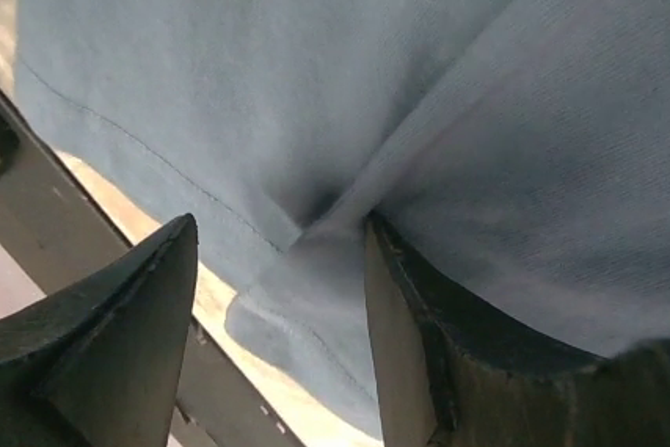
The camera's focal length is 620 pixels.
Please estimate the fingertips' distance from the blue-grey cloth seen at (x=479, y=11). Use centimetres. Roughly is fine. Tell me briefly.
7 centimetres away.
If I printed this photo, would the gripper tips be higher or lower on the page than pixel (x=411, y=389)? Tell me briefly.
In the photo, the gripper tips appear higher than pixel (x=411, y=389).
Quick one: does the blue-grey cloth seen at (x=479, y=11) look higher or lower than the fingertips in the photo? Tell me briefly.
In the photo, the blue-grey cloth seen at (x=479, y=11) appears higher than the fingertips.
